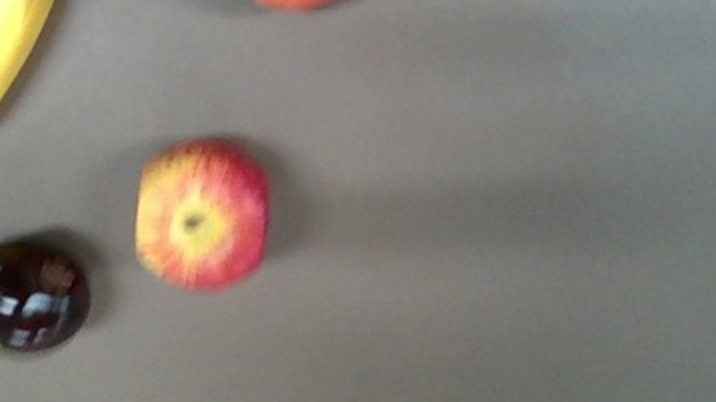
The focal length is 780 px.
Input: Would the apple turn out too wide for fingers spreading to 8.6 cm?
1) Yes 2) No
Output: 2
Input: Does the apple have to shift right or left so it's in the horizontal middle of the photo?
1) left 2) right
Output: 2
